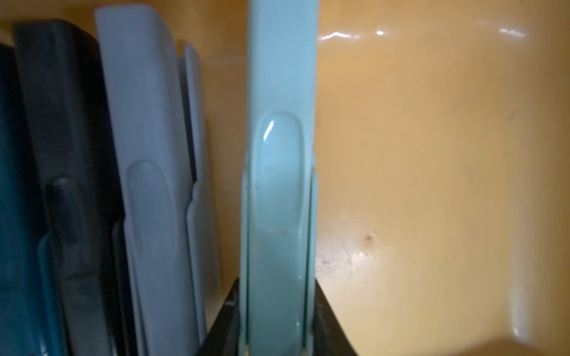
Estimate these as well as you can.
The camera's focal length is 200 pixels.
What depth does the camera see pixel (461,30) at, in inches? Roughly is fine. It's roughly 4 in from the lens.
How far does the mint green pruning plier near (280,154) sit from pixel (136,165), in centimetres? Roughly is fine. About 5 cm, straight-line.
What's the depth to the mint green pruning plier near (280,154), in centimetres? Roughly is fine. 7 cm.
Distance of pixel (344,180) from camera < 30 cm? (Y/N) Y
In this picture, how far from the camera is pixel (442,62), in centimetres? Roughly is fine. That's 10 cm.
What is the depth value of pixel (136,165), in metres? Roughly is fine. I'd say 0.07 m.
